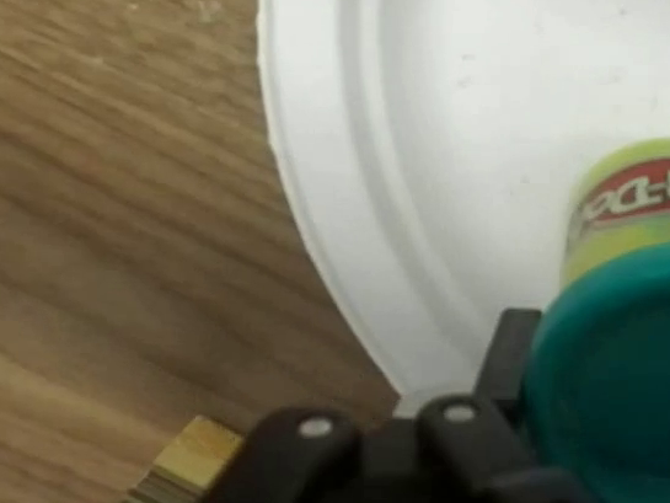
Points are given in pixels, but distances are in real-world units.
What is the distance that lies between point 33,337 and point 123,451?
3.4 cm

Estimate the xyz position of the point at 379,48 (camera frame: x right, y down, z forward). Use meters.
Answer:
(0.009, -0.040, 0.178)

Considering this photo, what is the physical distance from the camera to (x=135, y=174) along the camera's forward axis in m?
0.208

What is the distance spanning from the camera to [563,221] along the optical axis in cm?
18.5

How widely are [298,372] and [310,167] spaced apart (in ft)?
0.173

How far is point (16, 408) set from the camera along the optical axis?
23.1 centimetres

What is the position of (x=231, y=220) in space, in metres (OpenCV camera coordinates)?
(-0.022, -0.007, 0.205)

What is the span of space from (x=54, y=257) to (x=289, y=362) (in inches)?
2.27

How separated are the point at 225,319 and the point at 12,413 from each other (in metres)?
0.059

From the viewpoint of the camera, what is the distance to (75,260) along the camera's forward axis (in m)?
0.217

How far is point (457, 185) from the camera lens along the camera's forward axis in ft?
0.612

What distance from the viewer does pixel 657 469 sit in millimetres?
136

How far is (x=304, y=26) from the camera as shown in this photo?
17.4 cm

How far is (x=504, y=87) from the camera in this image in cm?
18.1

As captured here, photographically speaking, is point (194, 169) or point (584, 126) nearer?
point (584, 126)

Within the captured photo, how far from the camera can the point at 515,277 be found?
0.616ft

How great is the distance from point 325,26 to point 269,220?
48mm

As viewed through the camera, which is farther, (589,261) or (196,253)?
(196,253)

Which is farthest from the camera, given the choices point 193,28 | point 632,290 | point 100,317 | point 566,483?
point 100,317

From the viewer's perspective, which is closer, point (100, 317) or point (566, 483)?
point (566, 483)

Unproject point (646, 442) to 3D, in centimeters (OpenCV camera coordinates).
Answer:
(4.8, 3.0, 13.4)

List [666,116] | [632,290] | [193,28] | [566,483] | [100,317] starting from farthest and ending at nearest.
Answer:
[100,317]
[193,28]
[666,116]
[632,290]
[566,483]

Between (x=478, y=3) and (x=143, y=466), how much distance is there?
0.134 meters
